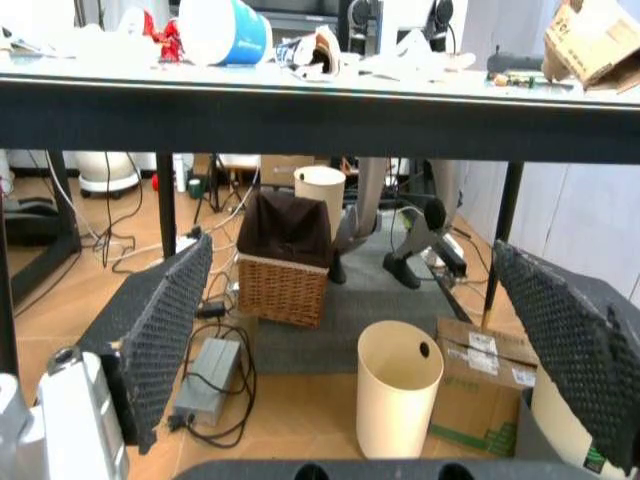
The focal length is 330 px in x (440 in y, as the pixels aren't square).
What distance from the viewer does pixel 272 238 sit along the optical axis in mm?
1464

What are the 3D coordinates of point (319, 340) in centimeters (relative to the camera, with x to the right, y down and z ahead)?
(0.8, 25.7, 113.4)

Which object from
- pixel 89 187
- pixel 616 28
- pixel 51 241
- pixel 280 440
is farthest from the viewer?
pixel 89 187

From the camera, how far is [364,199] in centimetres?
115.3

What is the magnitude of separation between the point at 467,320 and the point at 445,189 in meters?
0.437

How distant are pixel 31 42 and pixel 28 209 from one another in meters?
1.638

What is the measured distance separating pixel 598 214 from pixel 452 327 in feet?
2.902

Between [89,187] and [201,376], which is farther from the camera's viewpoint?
[89,187]

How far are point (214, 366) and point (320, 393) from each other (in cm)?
36.6

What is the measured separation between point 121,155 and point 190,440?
190.4 cm

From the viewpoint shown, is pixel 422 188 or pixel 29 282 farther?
pixel 422 188

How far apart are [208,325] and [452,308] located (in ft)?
3.339

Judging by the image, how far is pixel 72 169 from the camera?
8.408 feet

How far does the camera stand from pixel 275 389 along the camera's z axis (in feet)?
3.610

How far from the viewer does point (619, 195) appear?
1.280 meters

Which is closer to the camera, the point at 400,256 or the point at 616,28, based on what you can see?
the point at 616,28

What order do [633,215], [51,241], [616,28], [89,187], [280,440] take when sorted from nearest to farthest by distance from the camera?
[616,28]
[280,440]
[633,215]
[51,241]
[89,187]

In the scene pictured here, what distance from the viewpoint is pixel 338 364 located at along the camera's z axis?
116.2 cm

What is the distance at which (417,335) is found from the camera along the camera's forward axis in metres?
0.945

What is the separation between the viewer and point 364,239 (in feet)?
4.062

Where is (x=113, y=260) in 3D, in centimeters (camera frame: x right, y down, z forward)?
(-106.6, 7.0, 167.8)

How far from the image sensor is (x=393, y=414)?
797mm

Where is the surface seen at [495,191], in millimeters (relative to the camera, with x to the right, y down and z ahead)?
(1098, -236, 1976)
